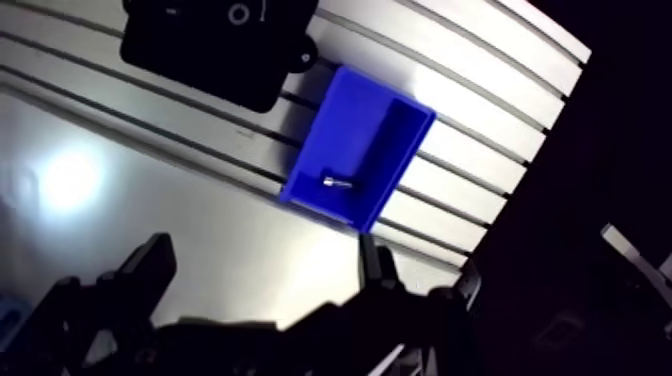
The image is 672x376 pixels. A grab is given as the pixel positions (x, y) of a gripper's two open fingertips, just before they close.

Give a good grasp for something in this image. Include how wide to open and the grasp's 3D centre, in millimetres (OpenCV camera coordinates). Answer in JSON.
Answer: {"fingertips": [[383, 136], [426, 153]], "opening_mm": 49, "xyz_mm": [75, -55, 388]}

